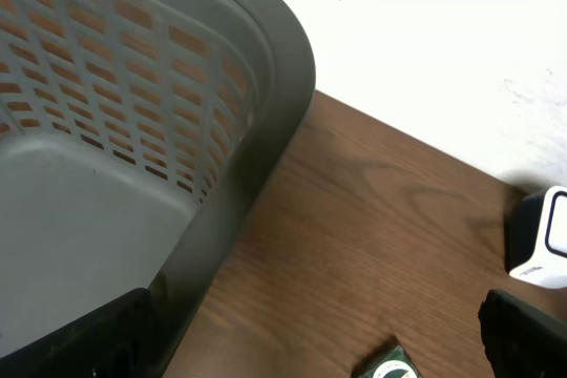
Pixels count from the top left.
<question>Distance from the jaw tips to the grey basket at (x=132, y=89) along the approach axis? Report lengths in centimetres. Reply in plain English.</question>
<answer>Approximately 18.4 centimeters.</answer>
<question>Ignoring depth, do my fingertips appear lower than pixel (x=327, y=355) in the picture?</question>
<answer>No.</answer>
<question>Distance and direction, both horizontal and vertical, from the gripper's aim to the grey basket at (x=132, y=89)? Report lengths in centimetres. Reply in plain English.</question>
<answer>Just 13.2 centimeters left and 2.9 centimeters up.</answer>
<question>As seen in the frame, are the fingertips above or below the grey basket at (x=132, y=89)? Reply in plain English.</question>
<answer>The fingertips appear below the grey basket at (x=132, y=89) in the frame.</answer>
